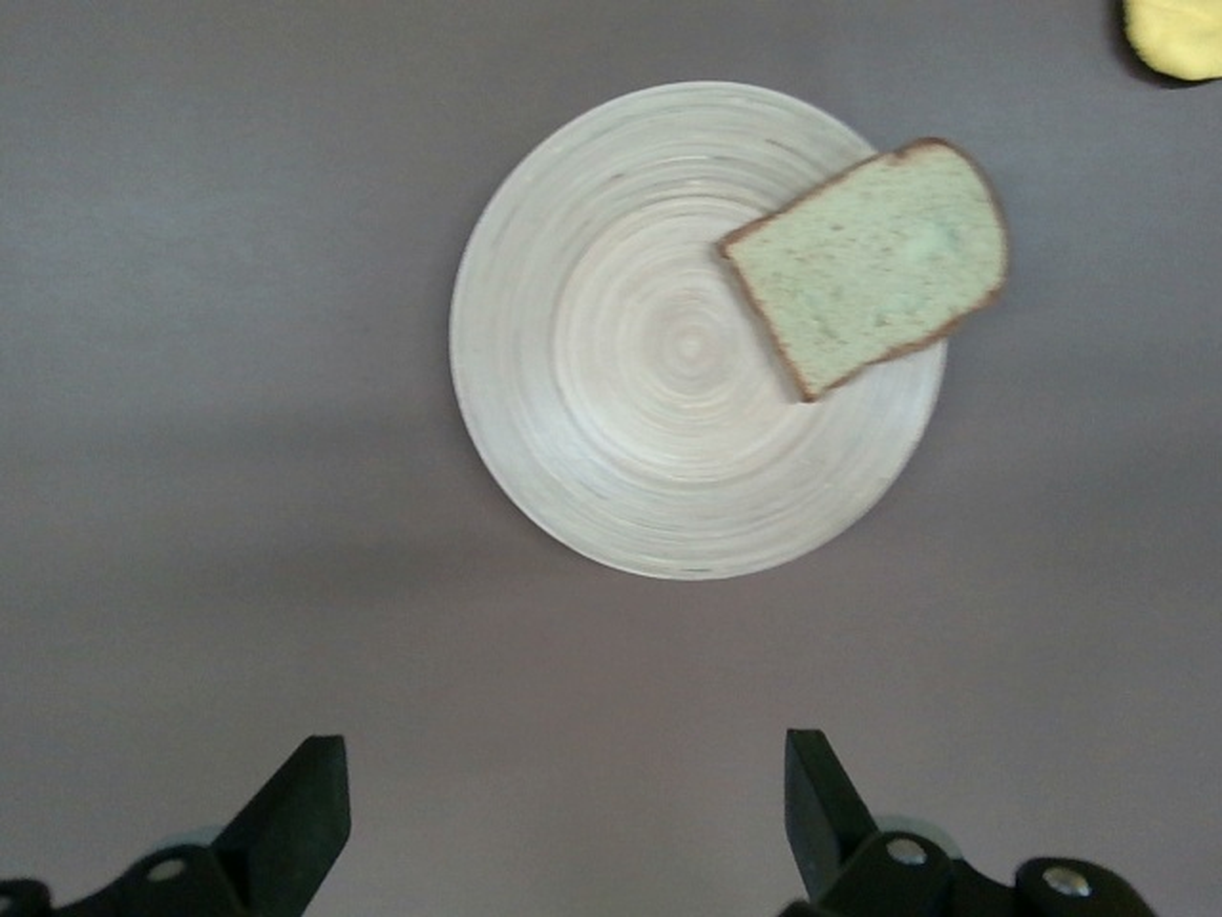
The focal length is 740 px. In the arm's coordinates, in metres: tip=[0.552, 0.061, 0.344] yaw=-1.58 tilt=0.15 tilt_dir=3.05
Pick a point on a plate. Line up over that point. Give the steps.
Plate: at (634, 411)
Where the gripper would land: (607, 438)
Gap right in the picture: about 0.019 m
Gap up in the picture: about 0.017 m
Picture right, in the arm's axes = (cos(yaw), sin(yaw)) = (cos(-1.58), sin(-1.58)) = (-0.009, -1.000)
Picture up, in the arm's axes = (-sin(yaw), cos(yaw)) = (1.000, -0.009)
Move = gap right * picture right + gap up * picture up = 0.019 * (-0.009, -1.000) + 0.017 * (1.000, -0.009) = (0.017, -0.019) m
Goal = tip + move = (0.552, 0.061) + (0.017, -0.019) = (0.569, 0.042) m
Length of the move = sqrt(0.017^2 + (-0.019)^2) = 0.025 m
Already lined up (within 0.02 m)? 0.025 >= 0.02, so no
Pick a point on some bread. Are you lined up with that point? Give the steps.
Bread: at (875, 262)
Where the gripper would land: (607, 438)
Gap right in the picture: about 0.159 m
Gap up in the picture: about 0.109 m
Picture right, in the arm's axes = (cos(yaw), sin(yaw)) = (cos(-1.58), sin(-1.58)) = (-0.009, -1.000)
Picture up, in the arm's axes = (-sin(yaw), cos(yaw)) = (1.000, -0.009)
Move = gap right * picture right + gap up * picture up = 0.159 * (-0.009, -1.000) + 0.109 * (1.000, -0.009) = (0.108, -0.160) m
Goal = tip + move = (0.552, 0.061) + (0.108, -0.160) = (0.660, -0.099) m
Length of the move = sqrt(0.108^2 + (-0.160)^2) = 0.193 m
Lined up (within 0.02 m)? 0.193 >= 0.02, so no
